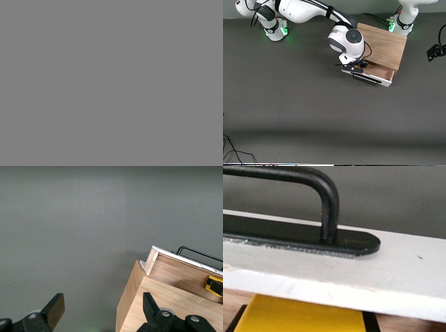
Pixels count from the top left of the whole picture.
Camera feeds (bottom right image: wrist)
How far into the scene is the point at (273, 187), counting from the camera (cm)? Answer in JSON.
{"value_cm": 28.6}
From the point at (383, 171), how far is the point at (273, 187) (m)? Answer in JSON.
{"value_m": 0.103}
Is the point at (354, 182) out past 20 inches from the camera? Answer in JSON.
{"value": false}
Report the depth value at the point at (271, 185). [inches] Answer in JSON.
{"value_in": 11.2}
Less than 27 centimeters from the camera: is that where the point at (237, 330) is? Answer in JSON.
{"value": true}
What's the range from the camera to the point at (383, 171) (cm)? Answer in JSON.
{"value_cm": 27.7}
